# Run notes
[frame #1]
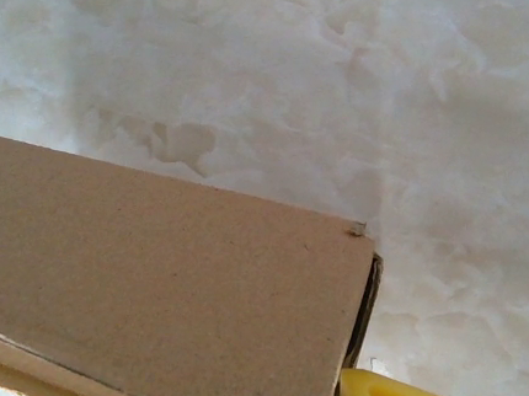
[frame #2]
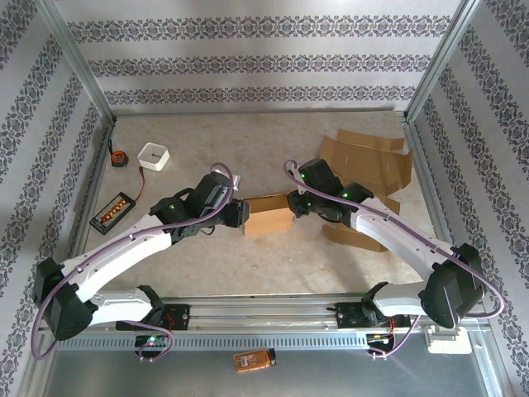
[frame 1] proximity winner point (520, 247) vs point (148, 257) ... point (148, 257)
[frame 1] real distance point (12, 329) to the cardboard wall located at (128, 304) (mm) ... 18
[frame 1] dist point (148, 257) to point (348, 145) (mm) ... 184
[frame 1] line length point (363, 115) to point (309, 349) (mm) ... 203
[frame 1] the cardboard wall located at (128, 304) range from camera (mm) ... 81
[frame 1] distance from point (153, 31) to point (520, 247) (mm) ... 240
